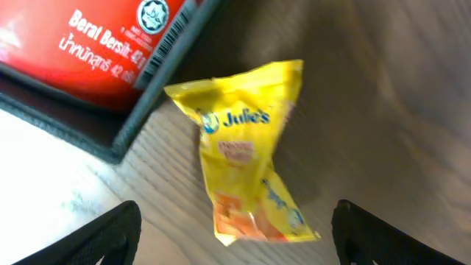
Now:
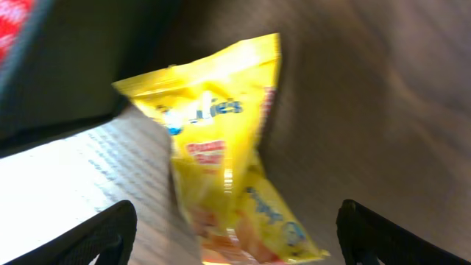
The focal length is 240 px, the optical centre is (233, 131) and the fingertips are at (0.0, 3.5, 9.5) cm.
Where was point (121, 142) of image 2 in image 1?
[156, 132]
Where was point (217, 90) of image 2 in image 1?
[249, 102]
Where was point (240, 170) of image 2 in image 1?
[261, 167]
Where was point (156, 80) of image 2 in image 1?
[199, 88]
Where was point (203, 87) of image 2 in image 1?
[237, 97]
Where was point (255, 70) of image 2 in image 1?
[282, 88]
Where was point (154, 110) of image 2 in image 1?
[194, 111]
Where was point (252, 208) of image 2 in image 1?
[265, 196]
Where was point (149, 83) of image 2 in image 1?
[194, 90]
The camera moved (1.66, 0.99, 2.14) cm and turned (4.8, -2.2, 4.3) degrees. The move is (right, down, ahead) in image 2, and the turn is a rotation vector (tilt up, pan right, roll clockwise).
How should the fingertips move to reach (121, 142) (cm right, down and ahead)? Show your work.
In image 1: (156, 132)
Lens distortion: small
Without the rotation = (156, 132) rotated by (-4.8, 2.2, -4.3) degrees = (167, 157)
Parallax in x = 167 − 121 = 46 px
Pixels from centre = 167 − 233 = -66 px
Depth = (focal length × move right − pixels from centre × move ahead) ÷ parallax = (240 × 1.66 − (-66) × 2.14) ÷ 46 = (398.4 − (-141.24)) ÷ 46 = 539.64 ÷ 46 = 11.7 cm
Right of the camera = (x − centre x) × depth ÷ focal length = (121 − 233) × 11.7 ÷ 240 = -5.5 cm
Down from the camera = (y − centre y) × depth ÷ focal length = (142 − 131) × 11.7 ÷ 240 = 0.5 cm
Offset = (right, down, depth) − fingertips = (-5.5, 0.5, 11.7) − (0.0, 3.5, 9.5) = (-5.5, -3.0, 2.2) cm
Between the fingers? no
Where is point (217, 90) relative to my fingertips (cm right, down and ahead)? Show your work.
In image 1: (249, 102)
Lens distortion: small
Without the rotation = (249, 102) rotated by (-4.8, 2.2, -4.3) degrees = (257, 121)
Parallax in x = 257 − 217 = 40 px
Pixels from centre = 257 − 233 = 24 px
Depth = (focal length × move right − pixels from centre × move ahead) ÷ parallax = (240 × 1.66 − 24 × 2.14) ÷ 40 = (398.4 − 51.36) ÷ 40 = 347.04 ÷ 40 = 8.7 cm
Right of the camera = (x − centre x) × depth ÷ focal length = (217 − 233) × 8.7 ÷ 240 = -0.6 cm
Down from the camera = (y − centre y) × depth ÷ focal length = (90 − 131) × 8.7 ÷ 240 = -1.5 cm
Offset = (right, down, depth) − fingertips = (-0.6, -1.5, 8.7) − (0.0, 3.5, 9.5) = (-0.6, -5.0, -0.8) cm
Between the fingers? no
